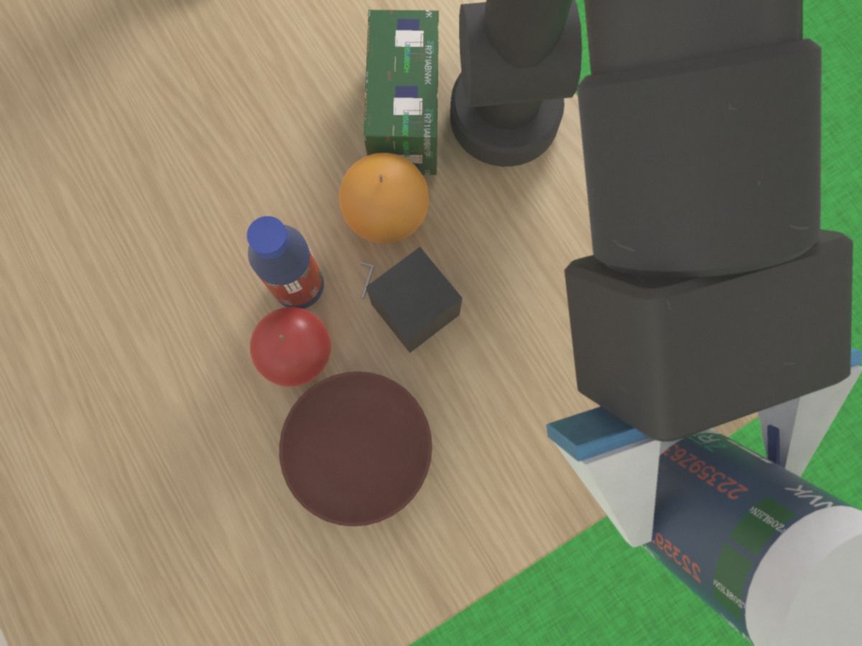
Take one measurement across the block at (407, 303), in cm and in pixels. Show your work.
True size ~ 6.3 cm
Endpoints: (385, 321), (444, 276)
Size in the image = sqrt((444 - 385)**2 + (321 - 276)**2) = 74 px
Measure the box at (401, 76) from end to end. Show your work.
True size ~ 13.3 cm
Endpoints: (400, 155), (402, 10)
Size in the image = sqrt((402 - 400)**2 + (155 - 10)**2) = 145 px
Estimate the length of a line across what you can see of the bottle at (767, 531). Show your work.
True size ~ 5.5 cm
Endpoints: (721, 616), (798, 475)
Size in the image = sqrt((798 - 721)**2 + (616 - 475)**2) = 161 px
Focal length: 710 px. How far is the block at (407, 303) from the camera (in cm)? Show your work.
Distance = focal length * true size / size in the image = 710 * 6.3 / 74 = 60.4 cm
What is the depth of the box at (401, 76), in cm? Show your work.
Distance = focal length * true size / size in the image = 710 * 13.3 / 145 = 65.1 cm
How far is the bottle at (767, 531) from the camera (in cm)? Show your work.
Distance = focal length * true size / size in the image = 710 * 5.5 / 161 = 24.3 cm
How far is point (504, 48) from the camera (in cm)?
54.8
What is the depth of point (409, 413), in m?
0.622
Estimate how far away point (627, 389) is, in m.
0.236
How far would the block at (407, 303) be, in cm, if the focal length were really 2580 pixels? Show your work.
Distance = focal length * true size / size in the image = 2580 * 6.3 / 74 = 219.6 cm
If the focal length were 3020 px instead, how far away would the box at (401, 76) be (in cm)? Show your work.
Distance = focal length * true size / size in the image = 3020 * 13.3 / 145 = 277.0 cm
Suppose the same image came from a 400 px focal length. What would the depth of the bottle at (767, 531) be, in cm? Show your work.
Distance = focal length * true size / size in the image = 400 * 5.5 / 161 = 13.7 cm
